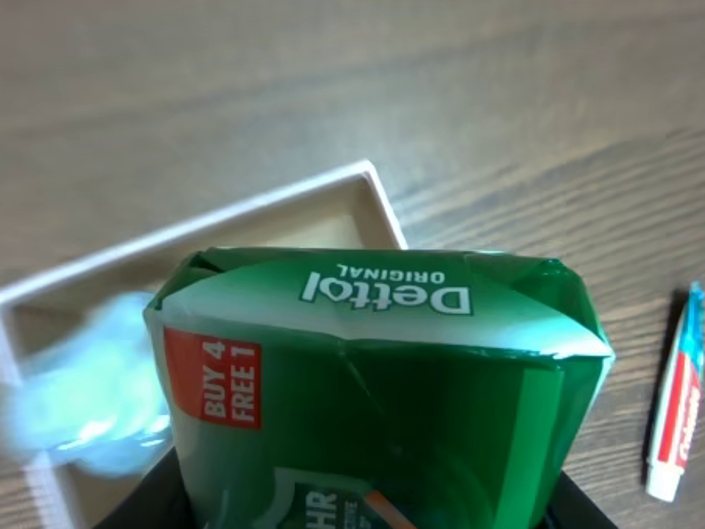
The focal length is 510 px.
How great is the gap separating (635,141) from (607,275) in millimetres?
105

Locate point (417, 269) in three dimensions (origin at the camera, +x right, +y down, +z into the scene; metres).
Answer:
(0.009, 0.001, 0.070)

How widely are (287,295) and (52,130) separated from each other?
13.59 inches

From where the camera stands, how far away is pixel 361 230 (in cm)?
34.5

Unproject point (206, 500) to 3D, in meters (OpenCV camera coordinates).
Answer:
(-0.018, 0.030, 0.063)

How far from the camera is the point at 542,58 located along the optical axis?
1.224 feet

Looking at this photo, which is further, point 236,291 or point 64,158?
point 64,158

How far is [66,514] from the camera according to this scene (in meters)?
0.307

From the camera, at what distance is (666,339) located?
13.93 inches

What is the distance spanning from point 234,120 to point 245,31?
0.214 ft

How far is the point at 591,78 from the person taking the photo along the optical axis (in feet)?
1.229

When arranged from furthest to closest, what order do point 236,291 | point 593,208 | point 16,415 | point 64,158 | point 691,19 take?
1. point 691,19
2. point 593,208
3. point 64,158
4. point 16,415
5. point 236,291

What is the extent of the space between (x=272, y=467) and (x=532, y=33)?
1.307 ft

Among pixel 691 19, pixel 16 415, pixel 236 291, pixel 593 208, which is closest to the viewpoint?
pixel 236 291

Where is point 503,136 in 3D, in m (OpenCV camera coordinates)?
(0.109, -0.092, 0.363)

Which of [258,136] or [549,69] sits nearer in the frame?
[258,136]

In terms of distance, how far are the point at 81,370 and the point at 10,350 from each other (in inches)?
1.77

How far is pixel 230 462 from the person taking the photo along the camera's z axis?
61 millimetres

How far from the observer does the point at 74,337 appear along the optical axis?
0.321 metres

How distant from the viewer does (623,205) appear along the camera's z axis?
0.364 m

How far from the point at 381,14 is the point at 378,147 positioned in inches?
3.92

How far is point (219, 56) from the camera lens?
35.2 centimetres

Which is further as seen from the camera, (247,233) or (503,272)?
(247,233)
